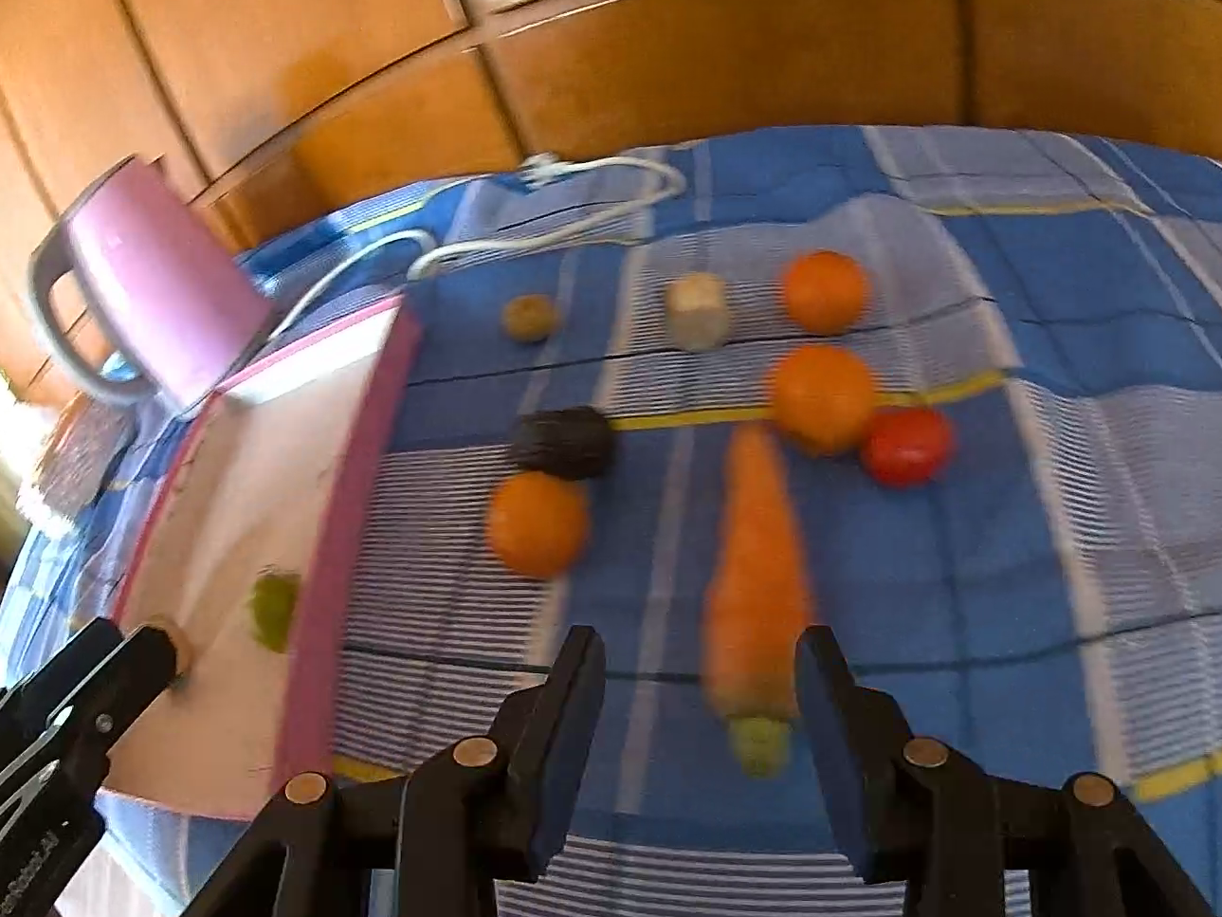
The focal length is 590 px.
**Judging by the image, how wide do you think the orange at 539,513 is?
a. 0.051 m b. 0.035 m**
b

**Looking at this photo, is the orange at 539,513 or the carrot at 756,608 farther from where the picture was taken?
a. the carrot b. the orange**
b

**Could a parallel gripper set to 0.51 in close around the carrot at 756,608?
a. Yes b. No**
b

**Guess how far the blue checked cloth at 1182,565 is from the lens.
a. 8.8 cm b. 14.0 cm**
b

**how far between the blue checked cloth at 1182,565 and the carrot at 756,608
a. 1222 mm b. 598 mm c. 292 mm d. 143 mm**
d

